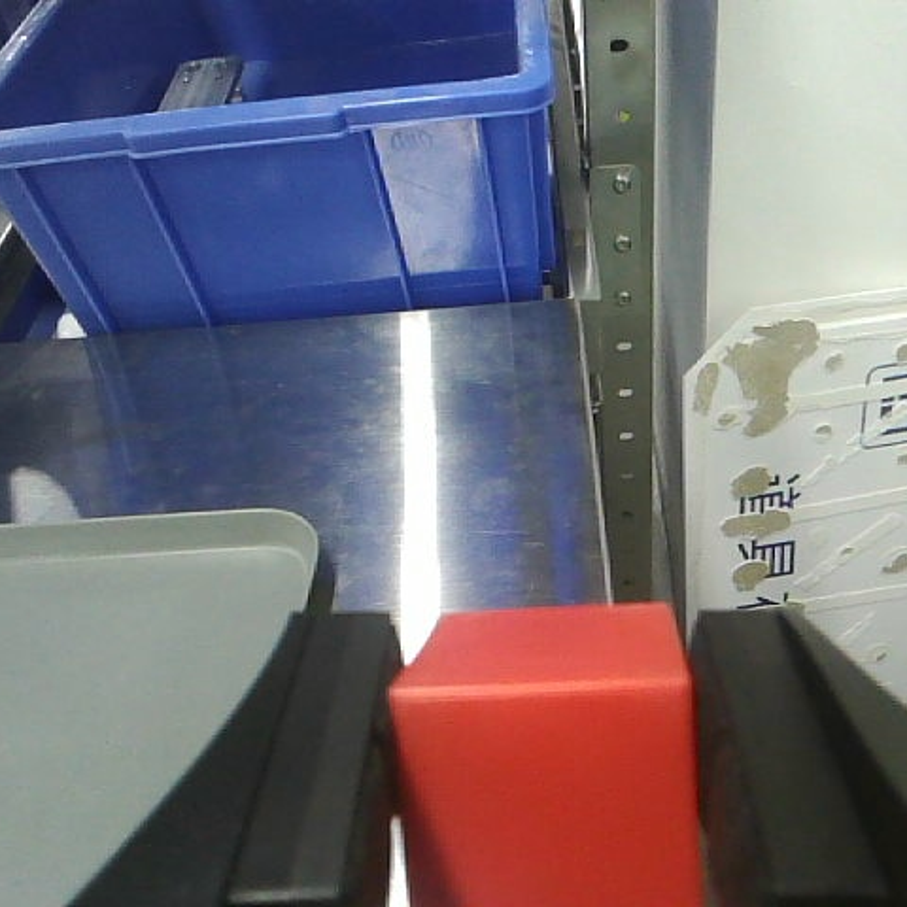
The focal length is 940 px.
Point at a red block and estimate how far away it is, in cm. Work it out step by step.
Pixel: (547, 722)
Opposite edges: (400, 766), (694, 753)
Size in the image = √((694 - 400)² + (766 - 753)²) = 294 px
Physical size ≈ 3.1 cm
Depth = focal length × physical size / size in the image = 940 × 3.1 / 294 = 9.9 cm
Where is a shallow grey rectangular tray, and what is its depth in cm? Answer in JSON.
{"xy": [104, 641], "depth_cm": 39.0}
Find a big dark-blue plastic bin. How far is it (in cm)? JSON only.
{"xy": [378, 174], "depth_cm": 53.5}
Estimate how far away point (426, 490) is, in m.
0.46
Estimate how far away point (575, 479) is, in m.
0.45
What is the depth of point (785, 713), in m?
0.09
